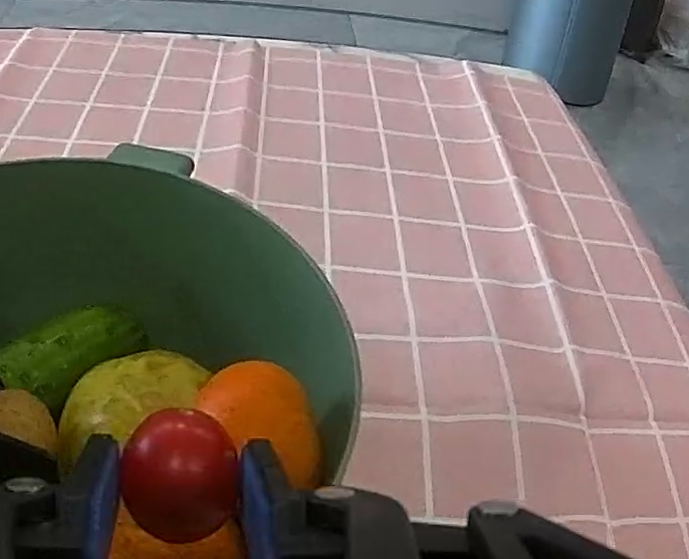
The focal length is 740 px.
How far apart are the spot at (404, 328) and the spot at (499, 78) in real space, point to point?
Options: 4.4 cm | 8.3 cm | 15.8 cm | 29.8 cm
29.8 cm
Which has more distance from the camera: the spot at (269, 7) or the spot at (499, 78)?
Options: the spot at (269, 7) | the spot at (499, 78)
the spot at (269, 7)
How far into the scene is the spot at (130, 228), counting from the camera?
Options: 27.3 cm | 58.3 cm | 12.8 cm
27.3 cm
Calculate the distance from the spot at (627, 509) to the spot at (511, 108).
Options: 32.4 cm | 19.6 cm | 11.9 cm | 7.2 cm
32.4 cm
The spot at (511, 108) vs the spot at (18, 274), which is nearer the lens?
Options: the spot at (18, 274) | the spot at (511, 108)
the spot at (18, 274)
